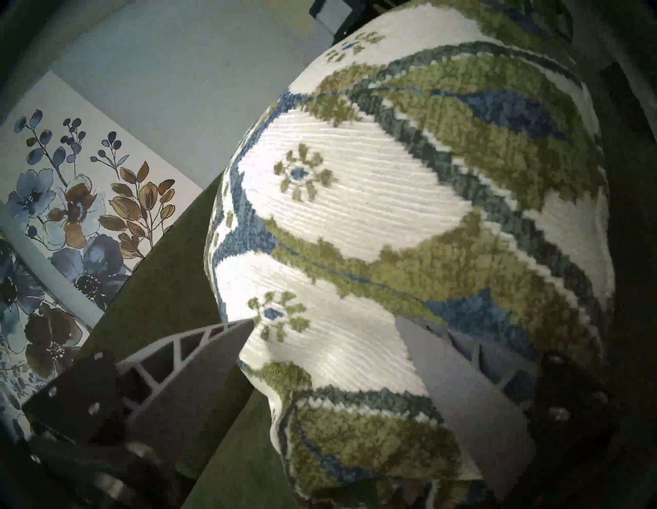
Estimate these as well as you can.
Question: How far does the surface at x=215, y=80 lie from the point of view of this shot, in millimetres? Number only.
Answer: 1134

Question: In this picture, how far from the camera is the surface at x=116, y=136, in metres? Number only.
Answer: 0.893

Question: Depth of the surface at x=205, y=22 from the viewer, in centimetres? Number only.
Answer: 116.4

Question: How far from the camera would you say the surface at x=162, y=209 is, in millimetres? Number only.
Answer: 932

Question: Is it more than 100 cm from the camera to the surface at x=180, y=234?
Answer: No

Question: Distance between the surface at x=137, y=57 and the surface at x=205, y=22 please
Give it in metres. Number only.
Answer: 0.463

